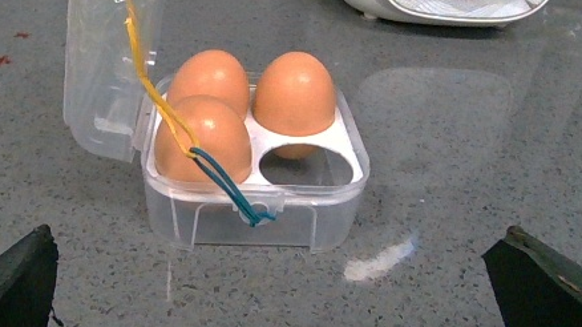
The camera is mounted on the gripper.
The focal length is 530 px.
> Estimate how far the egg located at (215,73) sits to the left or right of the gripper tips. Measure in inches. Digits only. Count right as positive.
-0.5
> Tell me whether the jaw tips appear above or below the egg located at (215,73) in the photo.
below
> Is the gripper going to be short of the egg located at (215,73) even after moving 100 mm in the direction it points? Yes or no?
yes
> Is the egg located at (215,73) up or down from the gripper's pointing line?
down
